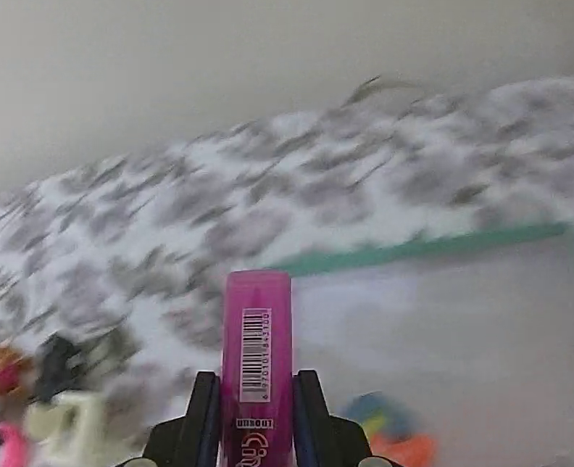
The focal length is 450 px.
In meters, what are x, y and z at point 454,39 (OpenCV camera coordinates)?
(0.183, -0.210, 0.427)

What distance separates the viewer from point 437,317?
0.272m

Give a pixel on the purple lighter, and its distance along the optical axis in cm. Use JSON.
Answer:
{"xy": [256, 395], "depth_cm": 11.5}

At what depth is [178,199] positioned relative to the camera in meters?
0.410

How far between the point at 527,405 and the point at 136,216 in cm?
36.3

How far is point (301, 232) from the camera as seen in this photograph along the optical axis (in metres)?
0.348

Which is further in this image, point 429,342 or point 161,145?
point 161,145

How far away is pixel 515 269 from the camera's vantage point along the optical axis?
279mm

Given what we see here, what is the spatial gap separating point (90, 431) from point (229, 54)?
0.381 metres

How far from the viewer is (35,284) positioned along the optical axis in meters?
0.384

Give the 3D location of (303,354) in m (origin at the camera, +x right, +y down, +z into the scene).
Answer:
(0.011, 0.076, 0.276)

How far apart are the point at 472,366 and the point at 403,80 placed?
33.0 cm

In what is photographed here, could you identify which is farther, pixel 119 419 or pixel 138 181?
pixel 138 181

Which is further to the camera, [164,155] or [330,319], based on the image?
[164,155]

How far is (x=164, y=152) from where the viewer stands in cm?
47.1

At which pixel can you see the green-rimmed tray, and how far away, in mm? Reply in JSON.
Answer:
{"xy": [425, 244], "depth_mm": 288}

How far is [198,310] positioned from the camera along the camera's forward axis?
0.320 metres

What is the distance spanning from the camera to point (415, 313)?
0.277 meters

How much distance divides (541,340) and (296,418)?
8.23 inches
